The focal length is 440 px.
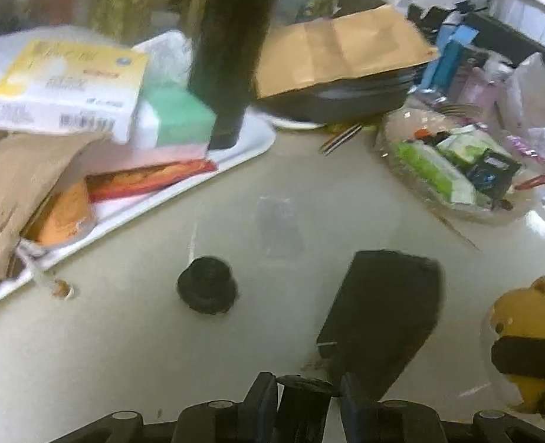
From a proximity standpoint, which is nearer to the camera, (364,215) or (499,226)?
(364,215)

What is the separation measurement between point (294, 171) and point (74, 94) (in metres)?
0.237

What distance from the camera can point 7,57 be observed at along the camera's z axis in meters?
0.326

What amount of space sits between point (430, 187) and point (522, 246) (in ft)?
0.447

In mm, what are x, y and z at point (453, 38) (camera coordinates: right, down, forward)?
(307, -335, 682)

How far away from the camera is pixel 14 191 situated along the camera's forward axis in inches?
9.02

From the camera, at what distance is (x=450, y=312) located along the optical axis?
342mm

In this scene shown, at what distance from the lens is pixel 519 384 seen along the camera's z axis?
0.164m

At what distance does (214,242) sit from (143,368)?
12.5cm

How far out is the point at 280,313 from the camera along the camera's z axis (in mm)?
300

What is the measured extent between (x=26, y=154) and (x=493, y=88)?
0.714 m

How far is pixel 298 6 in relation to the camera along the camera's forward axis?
639mm

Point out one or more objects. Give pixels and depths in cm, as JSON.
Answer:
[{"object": "small black screw knob", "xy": [299, 430], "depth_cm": 12.9}]

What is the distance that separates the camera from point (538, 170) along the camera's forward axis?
2.073ft

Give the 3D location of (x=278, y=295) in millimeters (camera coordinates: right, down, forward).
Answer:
(4, 53, 313)

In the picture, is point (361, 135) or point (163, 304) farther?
point (361, 135)

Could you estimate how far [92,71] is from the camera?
0.312 meters
